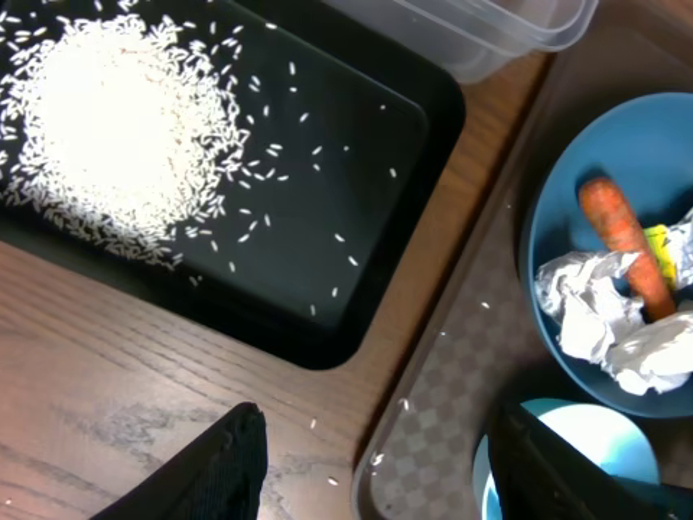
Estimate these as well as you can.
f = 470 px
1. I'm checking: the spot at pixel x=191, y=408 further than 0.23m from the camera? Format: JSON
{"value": true}
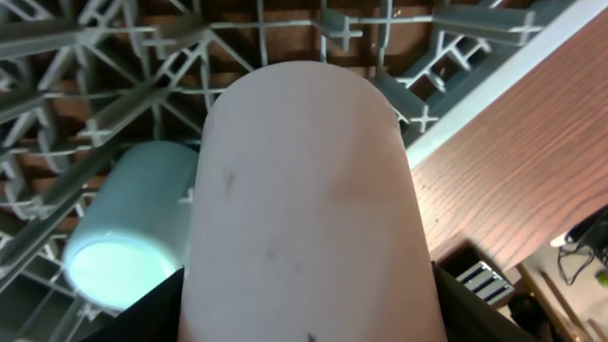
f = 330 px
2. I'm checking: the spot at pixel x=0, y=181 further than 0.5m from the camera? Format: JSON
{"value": false}
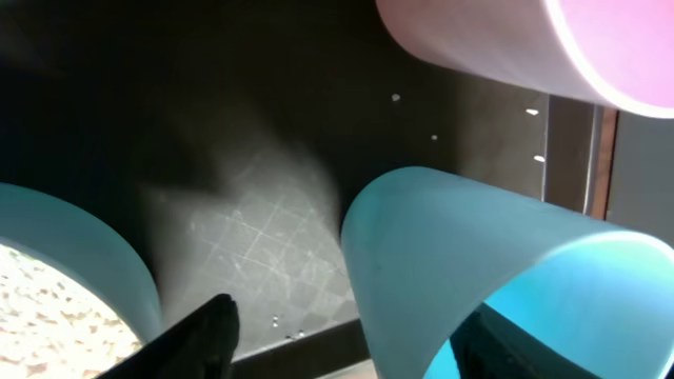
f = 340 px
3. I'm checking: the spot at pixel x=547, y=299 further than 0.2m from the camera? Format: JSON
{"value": false}
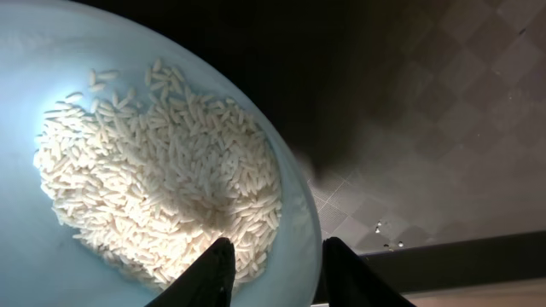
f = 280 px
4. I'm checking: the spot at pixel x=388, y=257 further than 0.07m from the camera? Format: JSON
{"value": true}
